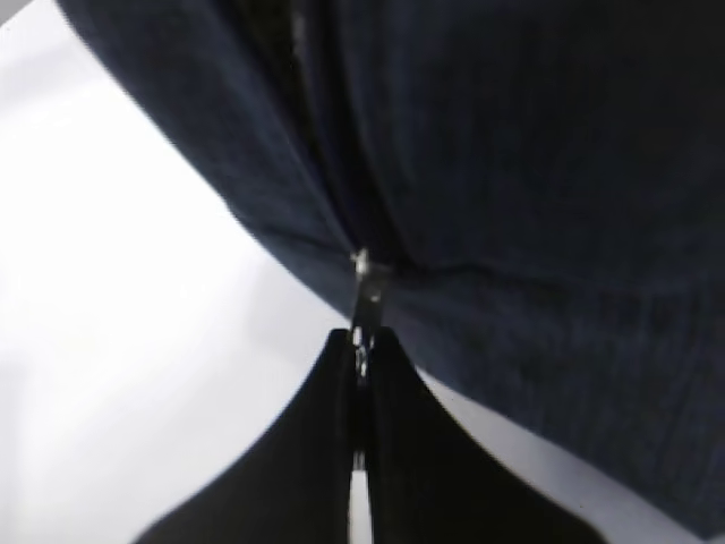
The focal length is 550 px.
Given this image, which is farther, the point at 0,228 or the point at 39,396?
the point at 0,228

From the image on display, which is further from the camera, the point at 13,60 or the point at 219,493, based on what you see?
the point at 13,60

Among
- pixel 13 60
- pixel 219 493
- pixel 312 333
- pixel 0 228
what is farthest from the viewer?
pixel 13 60

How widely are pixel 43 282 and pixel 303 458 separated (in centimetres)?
25.3

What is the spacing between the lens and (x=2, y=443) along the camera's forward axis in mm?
227

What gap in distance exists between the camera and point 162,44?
0.068m

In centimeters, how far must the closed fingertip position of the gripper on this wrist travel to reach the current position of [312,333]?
7.8

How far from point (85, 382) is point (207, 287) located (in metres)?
0.063

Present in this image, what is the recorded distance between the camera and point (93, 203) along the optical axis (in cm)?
29.4

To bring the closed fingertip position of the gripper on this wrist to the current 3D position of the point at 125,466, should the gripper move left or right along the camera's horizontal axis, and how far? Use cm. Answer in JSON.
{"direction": "left", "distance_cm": 8.3}

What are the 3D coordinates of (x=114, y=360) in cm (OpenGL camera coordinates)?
(-10.2, -4.5, -22.9)

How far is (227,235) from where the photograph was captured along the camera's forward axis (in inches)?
9.47

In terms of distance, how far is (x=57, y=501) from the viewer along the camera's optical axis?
0.201 m

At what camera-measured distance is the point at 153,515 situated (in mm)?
184

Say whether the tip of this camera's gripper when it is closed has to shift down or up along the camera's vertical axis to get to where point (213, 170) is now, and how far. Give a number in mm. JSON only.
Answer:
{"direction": "up", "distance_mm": 39}

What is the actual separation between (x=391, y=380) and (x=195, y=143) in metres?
0.050

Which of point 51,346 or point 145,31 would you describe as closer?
point 145,31

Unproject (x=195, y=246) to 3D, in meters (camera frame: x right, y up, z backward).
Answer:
(-0.075, 0.002, -0.245)

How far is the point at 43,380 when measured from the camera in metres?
0.239

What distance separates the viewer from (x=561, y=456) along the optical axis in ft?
0.473

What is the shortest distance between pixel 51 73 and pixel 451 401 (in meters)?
0.390

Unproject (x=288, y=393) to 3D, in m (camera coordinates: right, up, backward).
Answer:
(-0.026, -0.048, -0.189)

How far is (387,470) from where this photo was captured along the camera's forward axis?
0.229 ft

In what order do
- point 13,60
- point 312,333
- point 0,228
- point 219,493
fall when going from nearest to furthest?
point 219,493 → point 312,333 → point 0,228 → point 13,60

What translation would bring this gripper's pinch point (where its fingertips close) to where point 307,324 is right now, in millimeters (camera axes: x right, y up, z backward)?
(-19, -1, -79)

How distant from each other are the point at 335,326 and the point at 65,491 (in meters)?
0.115

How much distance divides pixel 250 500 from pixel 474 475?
0.027 m
